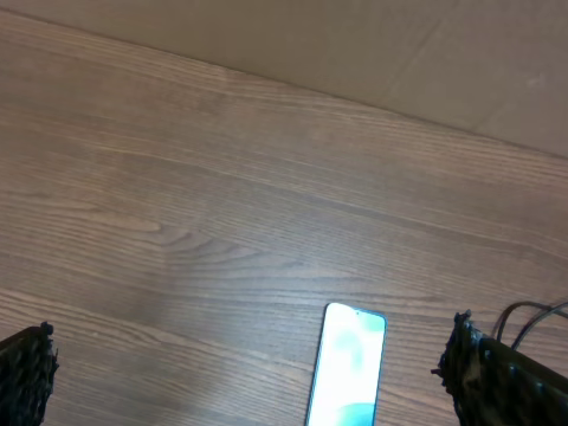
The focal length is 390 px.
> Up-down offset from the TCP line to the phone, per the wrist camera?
Offset is 274 mm down.
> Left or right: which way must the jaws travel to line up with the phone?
Looks like right.
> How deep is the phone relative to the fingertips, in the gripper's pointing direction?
Approx. 269 mm.
